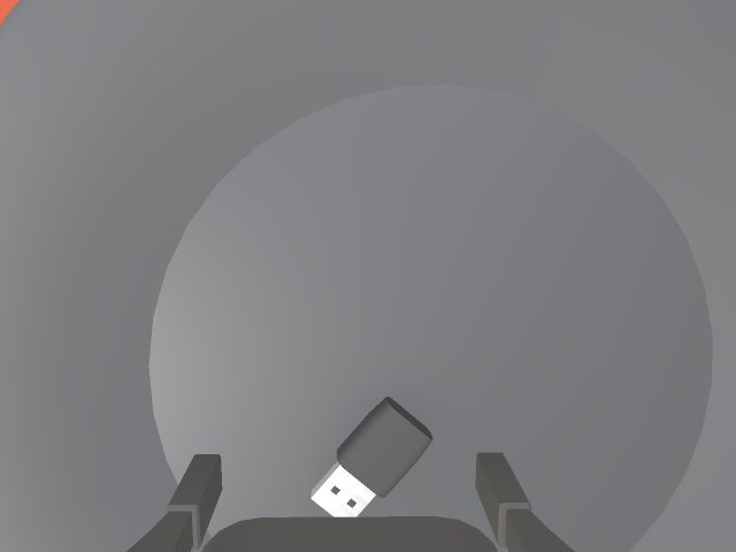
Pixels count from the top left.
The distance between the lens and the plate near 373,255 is 16.0 centimetres.
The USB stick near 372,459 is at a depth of 15.6 centimetres.
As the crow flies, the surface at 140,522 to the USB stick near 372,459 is 6.1 centimetres.
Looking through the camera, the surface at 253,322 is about 16.1 centimetres away.
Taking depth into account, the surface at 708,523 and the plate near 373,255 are 11.1 centimetres apart.
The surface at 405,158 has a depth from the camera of 15.7 centimetres.
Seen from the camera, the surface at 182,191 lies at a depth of 15.4 centimetres.
